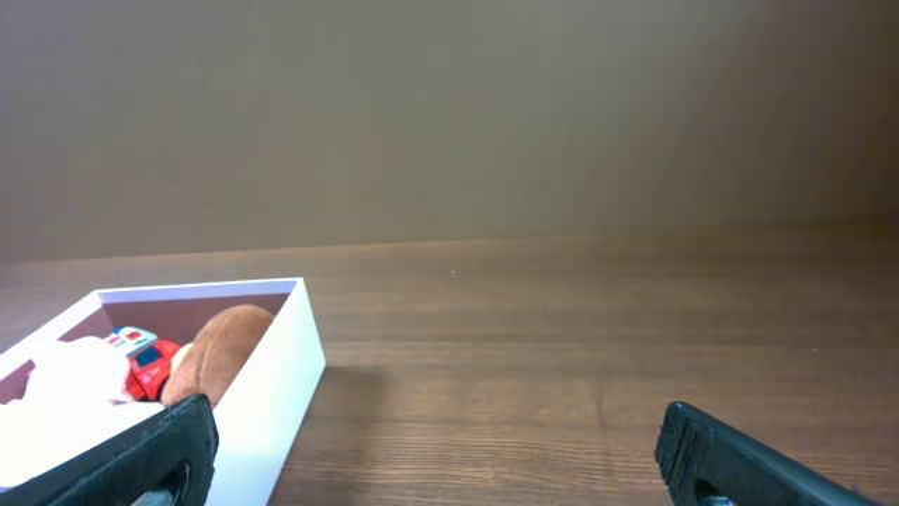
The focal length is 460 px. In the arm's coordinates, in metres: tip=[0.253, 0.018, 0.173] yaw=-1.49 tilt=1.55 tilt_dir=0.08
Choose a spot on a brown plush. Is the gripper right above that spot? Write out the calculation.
Brown plush: at (226, 342)
Where the gripper would land: below the picture
Error right in the picture ≈ -0.162 m
Error up in the picture ≈ 0.185 m
Picture right, in the arm's axes = (cos(yaw), sin(yaw)) = (cos(-1.49), sin(-1.49)) = (0.081, -0.997)
Picture up, in the arm's axes = (-sin(yaw), cos(yaw)) = (0.997, 0.081)
Move = error right × picture right + error up × picture up = -0.162 × (0.081, -0.997) + 0.185 × (0.997, 0.081) = (0.171, 0.176) m
Goal = tip + move = (0.253, 0.018) + (0.171, 0.176) = (0.424, 0.194) m
Length of the move = √(0.171² + 0.176²) = 0.245 m
Lined up (within 0.02 m)? 0.245 ≥ 0.02, so no
